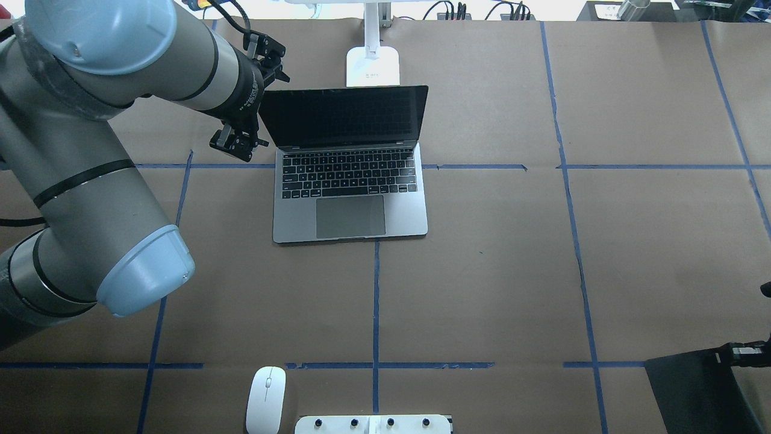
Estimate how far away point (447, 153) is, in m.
0.910
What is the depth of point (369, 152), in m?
0.897
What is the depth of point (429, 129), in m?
0.931
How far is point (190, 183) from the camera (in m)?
0.879
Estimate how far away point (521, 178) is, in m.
0.892
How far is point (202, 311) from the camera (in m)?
0.787
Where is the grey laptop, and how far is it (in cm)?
(346, 162), 89.3 cm
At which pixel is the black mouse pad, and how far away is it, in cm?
(695, 392), 74.3 cm
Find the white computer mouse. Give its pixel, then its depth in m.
(265, 402), 0.710 m
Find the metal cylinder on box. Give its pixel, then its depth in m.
(629, 10), 1.079 m
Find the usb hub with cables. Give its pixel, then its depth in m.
(461, 12), 1.130 m
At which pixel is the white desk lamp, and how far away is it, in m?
(373, 64), 0.968 m
